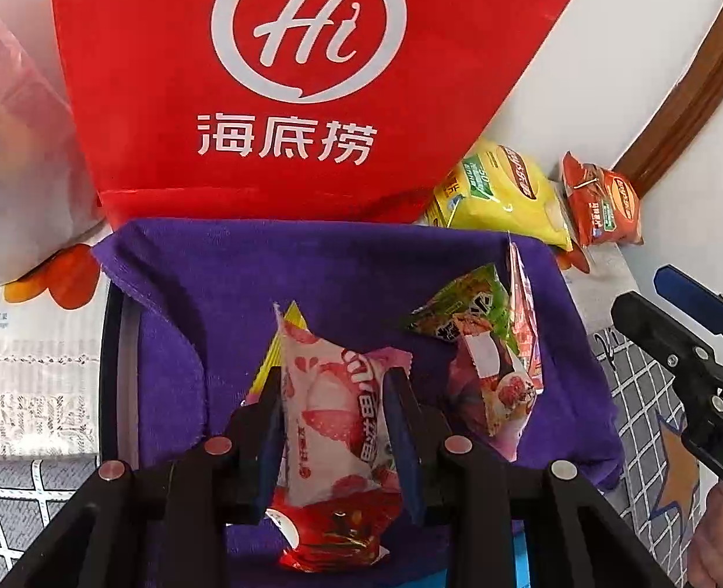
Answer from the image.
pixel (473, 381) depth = 7.1 inches
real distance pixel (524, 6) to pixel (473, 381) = 7.5 inches
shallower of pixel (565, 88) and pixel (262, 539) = Pixel (262, 539)
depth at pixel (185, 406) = 6.5 inches
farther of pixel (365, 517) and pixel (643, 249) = Pixel (643, 249)
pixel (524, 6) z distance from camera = 4.5 inches
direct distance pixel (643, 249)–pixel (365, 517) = 25.1 inches
